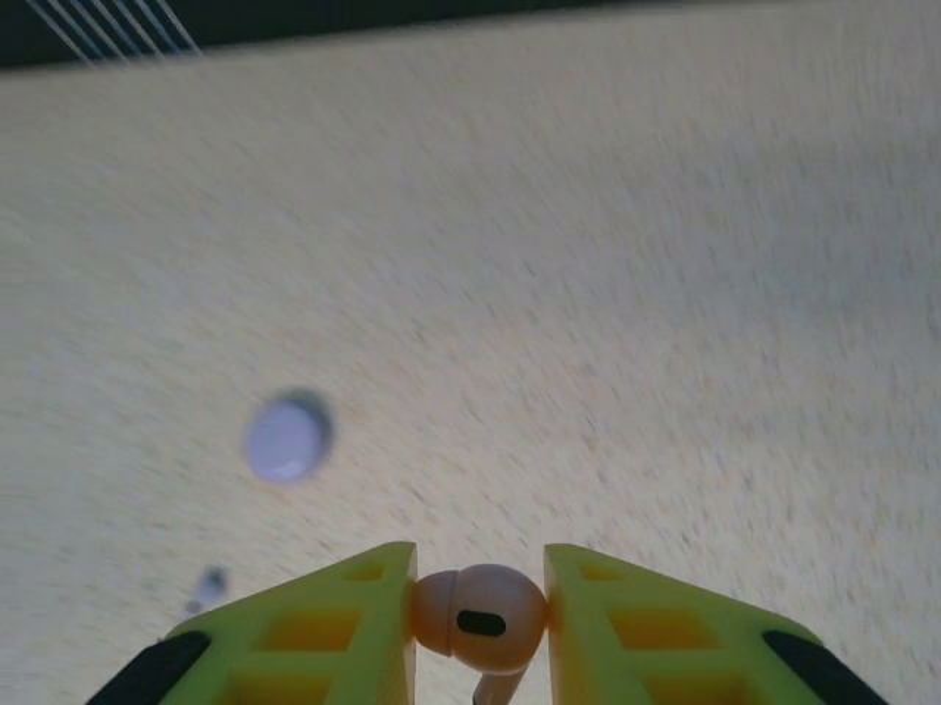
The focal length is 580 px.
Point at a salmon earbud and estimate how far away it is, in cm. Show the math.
Pixel: (478, 616)
Endpoints: (440, 573), (526, 666)
Size in the image = √((526 − 440)² + (666 − 573)²) = 127 px
Real size ≈ 1.8 cm
Depth = focal length × real size / size in the image = 580 × 1.8 / 127 = 8.2 cm
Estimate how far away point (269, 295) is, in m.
0.389
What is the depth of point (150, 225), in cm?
43.1
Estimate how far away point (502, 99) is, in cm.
41.3
